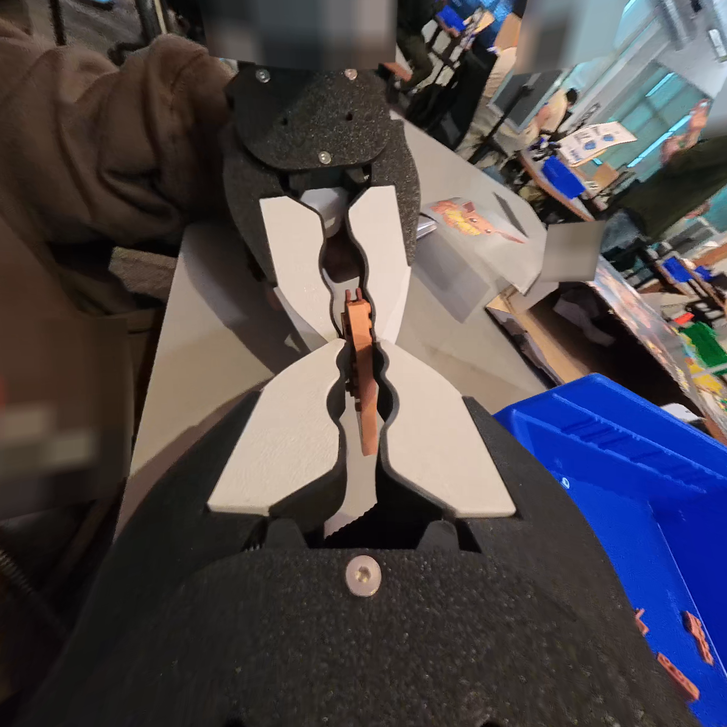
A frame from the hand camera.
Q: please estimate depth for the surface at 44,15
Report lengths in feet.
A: 4.8 feet
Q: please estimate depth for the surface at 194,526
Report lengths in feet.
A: 0.2 feet
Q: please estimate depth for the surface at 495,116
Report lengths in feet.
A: 6.1 feet
